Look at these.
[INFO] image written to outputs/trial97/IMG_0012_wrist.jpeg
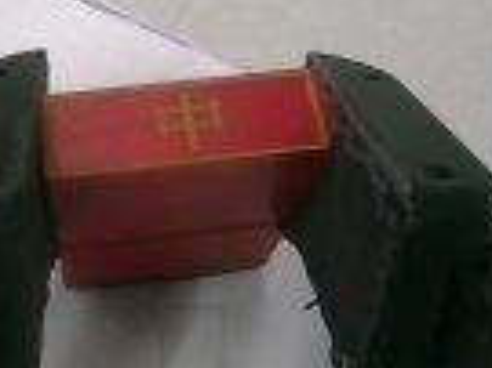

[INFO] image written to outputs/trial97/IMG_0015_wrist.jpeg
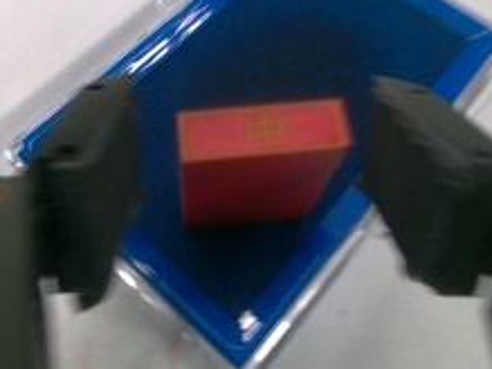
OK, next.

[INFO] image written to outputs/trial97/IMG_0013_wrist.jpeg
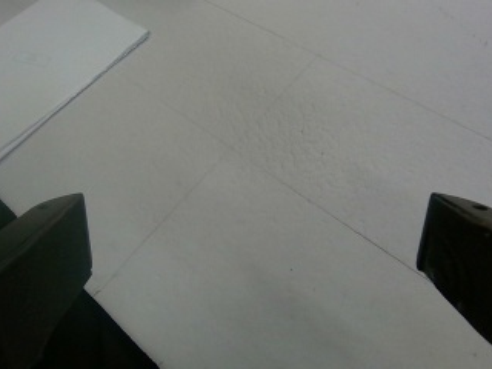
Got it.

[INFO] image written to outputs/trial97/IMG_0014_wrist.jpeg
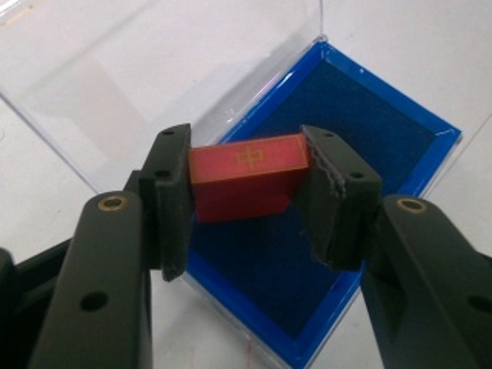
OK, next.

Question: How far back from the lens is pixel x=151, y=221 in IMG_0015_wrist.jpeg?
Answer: 12.7 centimeters

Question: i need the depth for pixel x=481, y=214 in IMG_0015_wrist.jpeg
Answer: 7.4 centimeters

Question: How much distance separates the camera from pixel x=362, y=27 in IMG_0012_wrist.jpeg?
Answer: 14.7 centimeters

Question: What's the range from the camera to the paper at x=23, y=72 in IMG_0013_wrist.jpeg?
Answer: 22.4 centimeters

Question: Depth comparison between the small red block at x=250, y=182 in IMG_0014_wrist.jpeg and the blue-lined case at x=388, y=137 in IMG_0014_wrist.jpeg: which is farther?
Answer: the blue-lined case

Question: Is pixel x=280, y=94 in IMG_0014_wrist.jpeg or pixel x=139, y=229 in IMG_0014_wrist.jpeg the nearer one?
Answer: pixel x=139, y=229 in IMG_0014_wrist.jpeg

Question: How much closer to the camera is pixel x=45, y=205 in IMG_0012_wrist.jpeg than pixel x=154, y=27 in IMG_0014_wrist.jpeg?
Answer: 9.6 centimeters

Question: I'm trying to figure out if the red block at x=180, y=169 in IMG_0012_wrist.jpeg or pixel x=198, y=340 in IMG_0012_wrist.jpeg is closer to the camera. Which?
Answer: the red block at x=180, y=169 in IMG_0012_wrist.jpeg

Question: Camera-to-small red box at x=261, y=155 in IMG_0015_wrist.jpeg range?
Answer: 9.5 centimeters

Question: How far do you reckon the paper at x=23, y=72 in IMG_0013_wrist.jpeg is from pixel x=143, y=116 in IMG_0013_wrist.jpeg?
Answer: 10.1 centimeters

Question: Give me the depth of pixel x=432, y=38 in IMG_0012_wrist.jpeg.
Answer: 14.8 centimeters

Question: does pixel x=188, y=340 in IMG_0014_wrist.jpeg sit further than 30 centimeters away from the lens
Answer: nope

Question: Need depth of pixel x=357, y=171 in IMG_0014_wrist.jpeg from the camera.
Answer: 8.5 centimeters

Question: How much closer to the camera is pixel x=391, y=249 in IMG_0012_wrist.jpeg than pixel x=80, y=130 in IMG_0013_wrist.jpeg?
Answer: 11.6 centimeters

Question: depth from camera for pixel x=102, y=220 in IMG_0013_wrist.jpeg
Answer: 17.7 centimeters

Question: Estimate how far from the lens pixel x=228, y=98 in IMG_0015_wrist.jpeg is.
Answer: 14.3 centimeters

